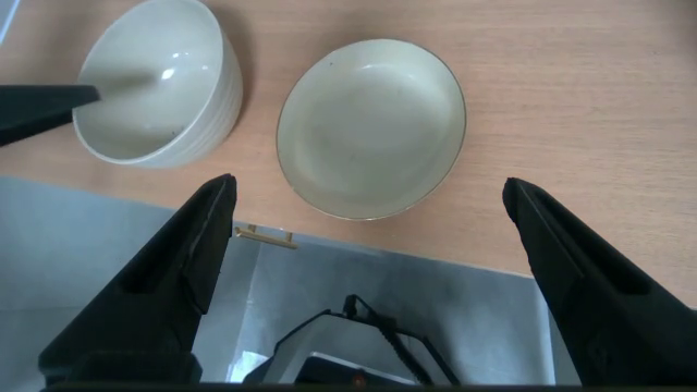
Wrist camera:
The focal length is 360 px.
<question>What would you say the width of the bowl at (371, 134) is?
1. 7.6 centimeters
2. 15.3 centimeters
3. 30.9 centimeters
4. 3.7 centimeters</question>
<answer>2</answer>
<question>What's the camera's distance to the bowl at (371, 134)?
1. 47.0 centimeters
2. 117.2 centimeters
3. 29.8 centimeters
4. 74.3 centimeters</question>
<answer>3</answer>
